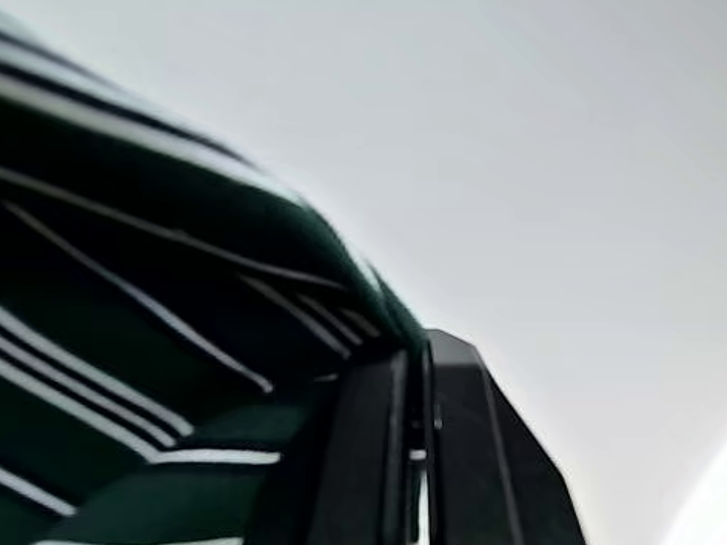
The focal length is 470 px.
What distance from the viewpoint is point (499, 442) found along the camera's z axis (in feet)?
0.205

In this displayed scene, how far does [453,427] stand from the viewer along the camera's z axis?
6.3cm

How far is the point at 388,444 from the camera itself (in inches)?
2.51

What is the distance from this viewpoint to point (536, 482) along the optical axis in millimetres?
60

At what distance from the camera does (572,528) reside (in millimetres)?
57

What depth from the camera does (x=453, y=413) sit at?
0.065 meters
